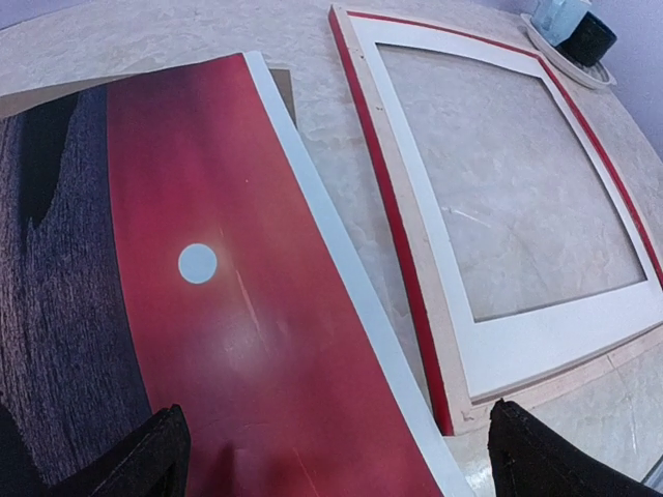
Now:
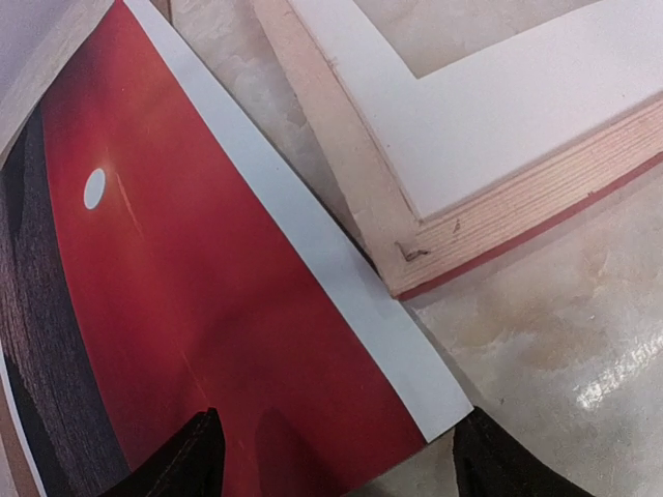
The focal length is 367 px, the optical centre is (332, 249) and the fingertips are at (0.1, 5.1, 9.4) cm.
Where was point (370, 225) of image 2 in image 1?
[452, 400]
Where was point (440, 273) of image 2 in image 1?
[474, 429]
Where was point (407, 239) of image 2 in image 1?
[466, 411]
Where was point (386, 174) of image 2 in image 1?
[463, 377]
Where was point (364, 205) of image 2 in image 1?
[451, 389]
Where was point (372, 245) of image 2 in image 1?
[451, 411]
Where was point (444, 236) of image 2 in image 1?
[480, 413]
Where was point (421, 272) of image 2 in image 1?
[468, 426]
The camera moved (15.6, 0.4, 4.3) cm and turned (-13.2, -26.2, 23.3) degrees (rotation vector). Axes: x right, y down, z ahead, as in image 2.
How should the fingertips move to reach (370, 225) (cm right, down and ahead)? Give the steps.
In image 1: (452, 400)
Lens distortion: too large to triangulate
Estimated depth ~ 10.2 cm
Right of the camera = (x - centre x) * depth / focal length = (370 - 332) * 10.2 / 367 = 1.1 cm
Down from the camera = (y - centre y) * depth / focal length = (225 - 249) * 10.2 / 367 = -0.7 cm
Offset = (right, down, depth) - fingertips = (1.1, -0.7, 10.2) - (0.1, 5.1, 9.4) = (1.0, -5.8, 0.8) cm
Would closing now pinch that exact spot? no
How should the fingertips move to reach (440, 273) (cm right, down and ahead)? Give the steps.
In image 1: (474, 429)
Lens distortion: too large to triangulate
Estimated depth ~ 9.3 cm
Right of the camera = (x - centre x) * depth / focal length = (440 - 332) * 9.3 / 367 = 2.7 cm
Down from the camera = (y - centre y) * depth / focal length = (273 - 249) * 9.3 / 367 = 0.6 cm
Offset = (right, down, depth) - fingertips = (2.7, 0.6, 9.3) - (0.1, 5.1, 9.4) = (2.6, -4.5, -0.1) cm
Would closing now pinch that exact spot? no
